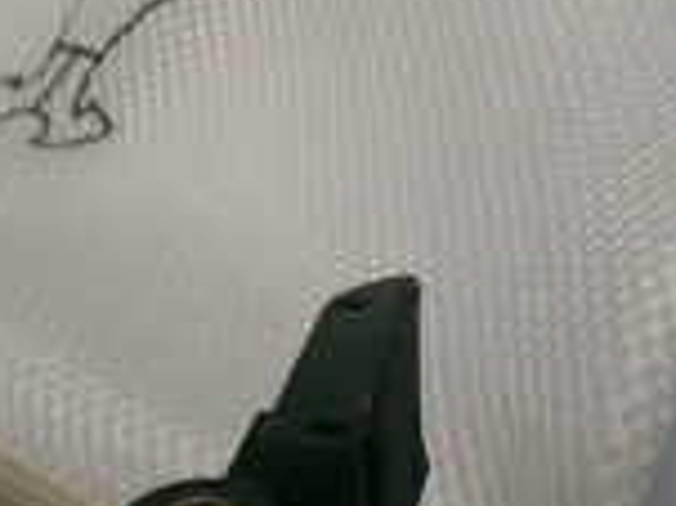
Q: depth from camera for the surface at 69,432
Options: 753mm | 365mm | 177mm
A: 177mm
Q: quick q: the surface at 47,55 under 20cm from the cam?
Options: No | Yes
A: No
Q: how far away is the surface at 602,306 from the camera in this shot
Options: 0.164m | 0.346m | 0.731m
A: 0.164m
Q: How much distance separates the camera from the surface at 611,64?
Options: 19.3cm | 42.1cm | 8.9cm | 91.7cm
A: 19.3cm
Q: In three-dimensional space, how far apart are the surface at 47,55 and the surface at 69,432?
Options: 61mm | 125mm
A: 125mm
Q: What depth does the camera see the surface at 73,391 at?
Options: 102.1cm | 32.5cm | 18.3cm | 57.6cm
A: 18.3cm
